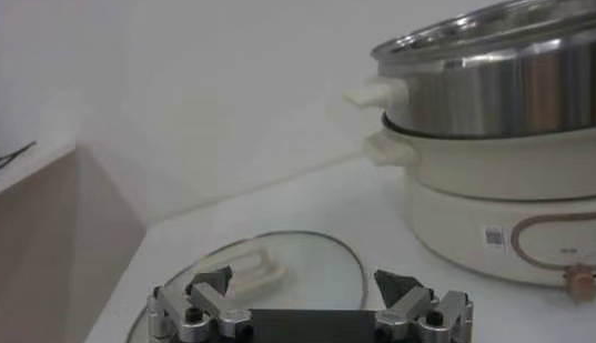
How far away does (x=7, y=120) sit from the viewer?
63.5cm

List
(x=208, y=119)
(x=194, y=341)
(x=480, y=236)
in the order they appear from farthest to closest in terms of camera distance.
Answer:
(x=208, y=119), (x=480, y=236), (x=194, y=341)

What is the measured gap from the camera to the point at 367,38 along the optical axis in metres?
0.656

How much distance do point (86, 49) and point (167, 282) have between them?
41.8 centimetres

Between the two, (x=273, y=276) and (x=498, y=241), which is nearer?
(x=498, y=241)

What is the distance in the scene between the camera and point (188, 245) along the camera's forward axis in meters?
0.585

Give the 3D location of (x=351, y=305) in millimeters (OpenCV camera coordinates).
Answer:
(54, 135, 364)

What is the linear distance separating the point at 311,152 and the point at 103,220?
0.437 m

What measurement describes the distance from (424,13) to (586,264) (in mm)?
506

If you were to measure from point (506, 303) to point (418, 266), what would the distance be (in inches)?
3.60

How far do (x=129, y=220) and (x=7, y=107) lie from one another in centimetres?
28.8

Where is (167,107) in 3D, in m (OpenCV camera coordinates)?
(-0.237, -0.116, 0.659)

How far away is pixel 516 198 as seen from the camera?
0.287 meters

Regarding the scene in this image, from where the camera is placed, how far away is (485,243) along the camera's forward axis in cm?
32.0

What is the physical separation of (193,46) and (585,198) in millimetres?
581

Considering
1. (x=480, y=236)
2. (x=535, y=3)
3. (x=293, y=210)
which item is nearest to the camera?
(x=480, y=236)

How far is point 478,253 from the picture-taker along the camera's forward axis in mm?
329

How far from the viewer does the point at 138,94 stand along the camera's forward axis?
64.7 cm

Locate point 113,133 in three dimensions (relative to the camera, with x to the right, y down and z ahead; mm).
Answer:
(-339, -69, 664)

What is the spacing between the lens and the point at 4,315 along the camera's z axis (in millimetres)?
756

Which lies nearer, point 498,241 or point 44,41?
point 498,241

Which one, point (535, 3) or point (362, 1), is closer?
point (535, 3)

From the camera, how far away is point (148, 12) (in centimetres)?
60.5
